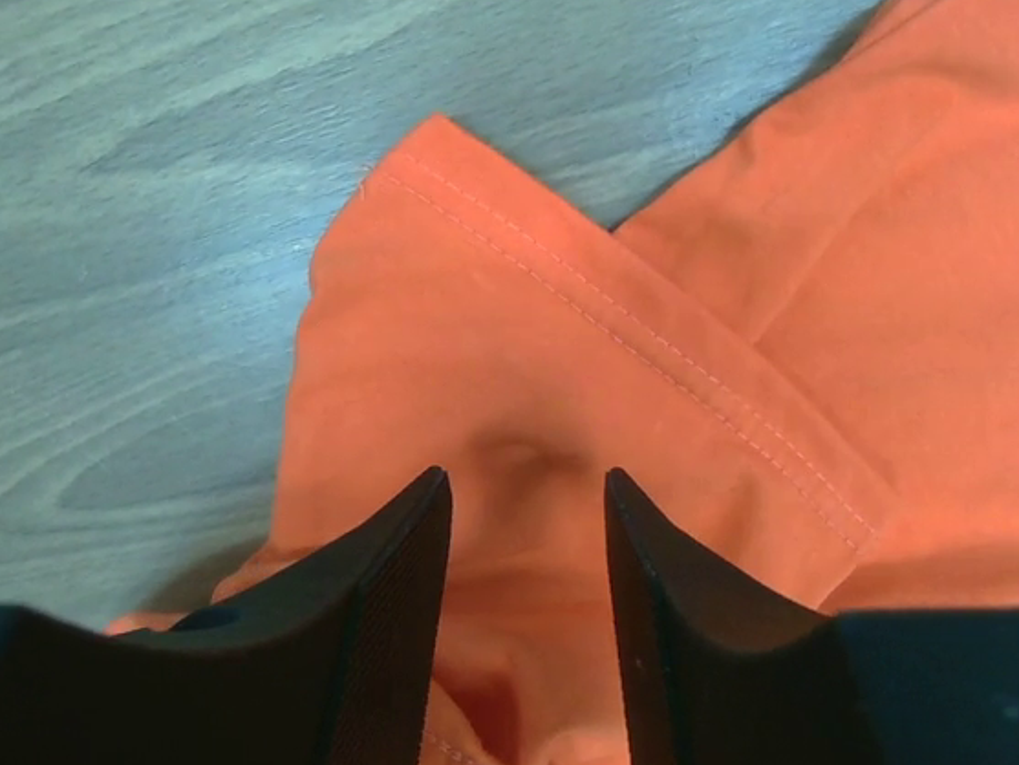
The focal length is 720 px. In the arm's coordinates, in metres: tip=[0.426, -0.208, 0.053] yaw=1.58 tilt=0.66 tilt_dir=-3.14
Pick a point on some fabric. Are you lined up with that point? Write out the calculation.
Fabric: at (851, 348)
Spot straight below the gripper: (529, 442)
Offset right in the image ≈ 0.079 m
Offset up in the image ≈ 0.020 m
Image right, in the arm's axes = (cos(yaw), sin(yaw)) = (cos(1.58), sin(1.58)) = (-0.009, 1.000)
Image up, in the arm's axes = (-sin(yaw), cos(yaw)) = (-1.000, -0.009)
Move = offset right × image right + offset up × image up = 0.079 × (-0.009, 1.000) + 0.020 × (-1.000, -0.009) = (-0.021, 0.079) m
Target = tip + move = (0.426, -0.208) + (-0.021, 0.079) = (0.405, -0.129) m
Distance to move = √((-0.021)² + 0.079²) = 0.082 m
Lined up (within 0.02 m)? 0.082 ≥ 0.02, so no
